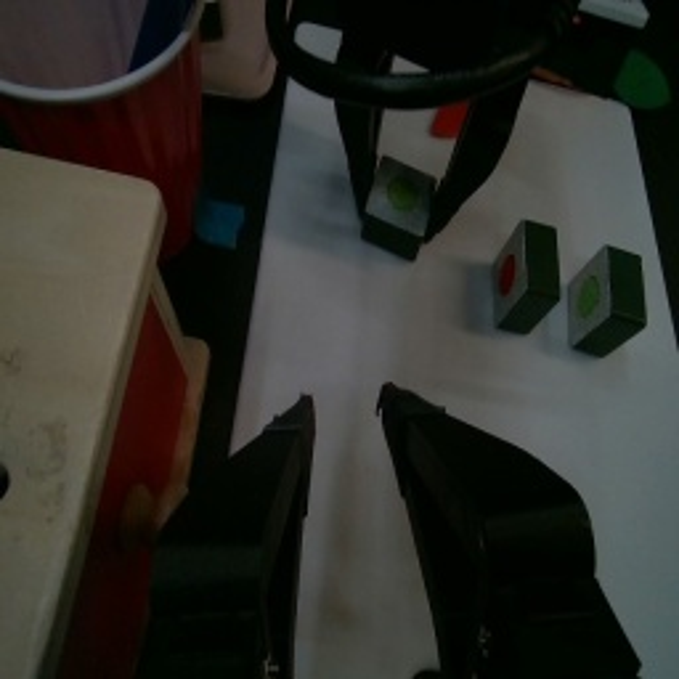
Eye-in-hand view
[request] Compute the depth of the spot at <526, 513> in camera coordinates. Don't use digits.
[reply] Seventy-two millimetres.
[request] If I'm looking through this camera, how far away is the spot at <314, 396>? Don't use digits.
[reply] Two hundred fifteen millimetres.
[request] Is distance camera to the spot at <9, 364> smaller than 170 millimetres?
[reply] Yes.
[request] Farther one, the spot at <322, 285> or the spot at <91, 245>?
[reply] The spot at <322, 285>.
